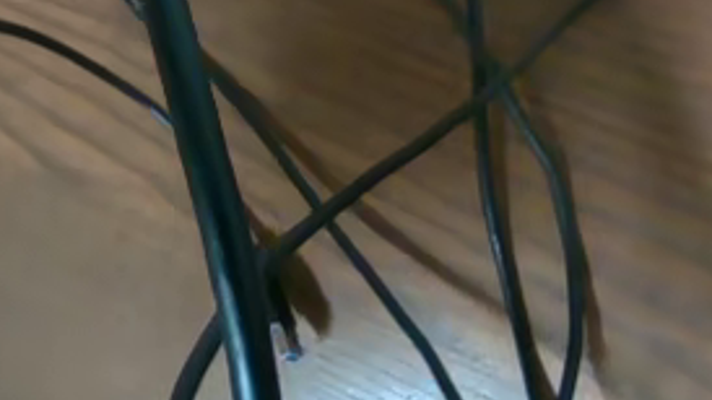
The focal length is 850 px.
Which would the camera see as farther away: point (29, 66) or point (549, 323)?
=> point (29, 66)
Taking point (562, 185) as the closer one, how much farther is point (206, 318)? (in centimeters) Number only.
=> 4.5
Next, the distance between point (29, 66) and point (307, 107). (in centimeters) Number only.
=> 13.4
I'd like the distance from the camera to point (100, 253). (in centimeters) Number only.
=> 35.0
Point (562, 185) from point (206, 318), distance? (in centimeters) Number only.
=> 14.4
